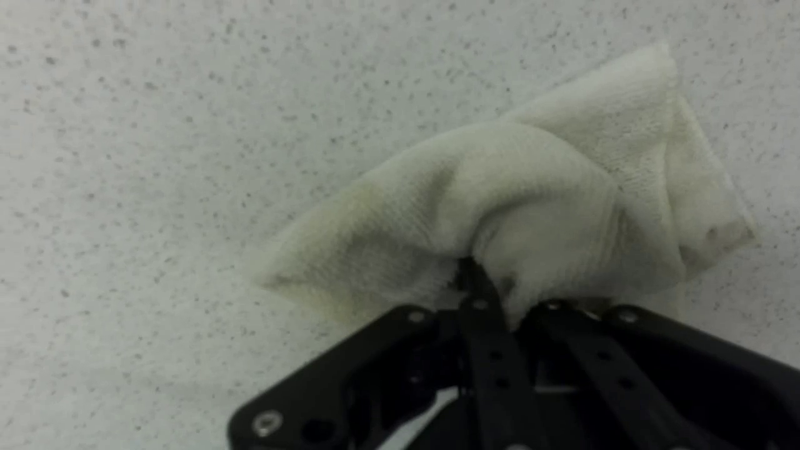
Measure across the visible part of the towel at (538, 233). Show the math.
Real size ≈ 15.0 cm
Endpoints: (339, 319), (716, 158)
Apparent size = √((716 − 339)² + (319 − 158)²) = 410 px
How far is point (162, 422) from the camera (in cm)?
19.7
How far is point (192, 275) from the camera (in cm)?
16.8
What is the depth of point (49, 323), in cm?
17.0
